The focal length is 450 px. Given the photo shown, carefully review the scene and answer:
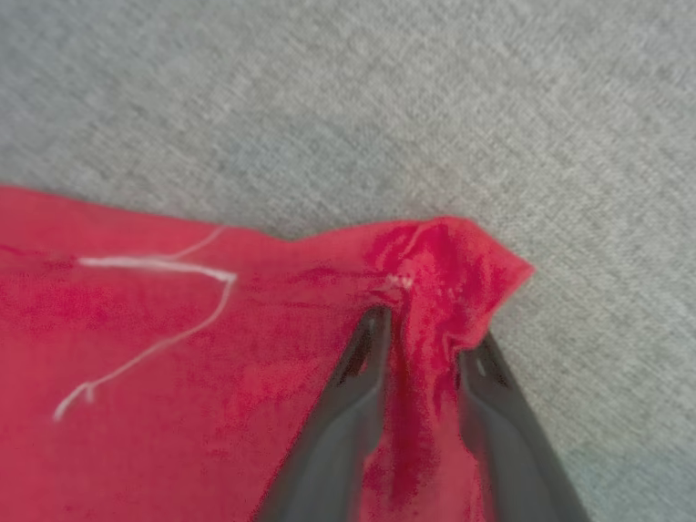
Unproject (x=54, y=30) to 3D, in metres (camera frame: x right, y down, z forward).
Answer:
(-0.056, -0.044, 0.093)

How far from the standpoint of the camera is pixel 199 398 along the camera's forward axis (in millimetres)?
94

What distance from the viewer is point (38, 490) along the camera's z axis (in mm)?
96

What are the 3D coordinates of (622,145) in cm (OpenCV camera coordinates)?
(5.7, -2.4, 8.8)

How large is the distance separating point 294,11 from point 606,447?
11.4 cm

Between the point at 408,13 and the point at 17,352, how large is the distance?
0.335 ft

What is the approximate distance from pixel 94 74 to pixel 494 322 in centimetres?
9.4

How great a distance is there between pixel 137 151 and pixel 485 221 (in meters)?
0.071

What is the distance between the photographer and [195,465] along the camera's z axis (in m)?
0.096

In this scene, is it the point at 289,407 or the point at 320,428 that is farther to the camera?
the point at 289,407

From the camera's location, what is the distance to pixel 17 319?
94mm

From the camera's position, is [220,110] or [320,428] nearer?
[320,428]

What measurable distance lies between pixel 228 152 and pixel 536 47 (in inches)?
2.56

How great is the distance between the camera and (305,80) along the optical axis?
0.296 feet

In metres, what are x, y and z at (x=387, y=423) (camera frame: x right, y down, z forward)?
(0.008, 0.034, 0.093)

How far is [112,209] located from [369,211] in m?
0.050

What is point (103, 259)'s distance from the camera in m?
0.092

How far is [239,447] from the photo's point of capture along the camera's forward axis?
9.5cm

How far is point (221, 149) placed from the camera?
9.3cm

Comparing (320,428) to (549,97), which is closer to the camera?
(320,428)

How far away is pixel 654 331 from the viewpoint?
9.0 cm
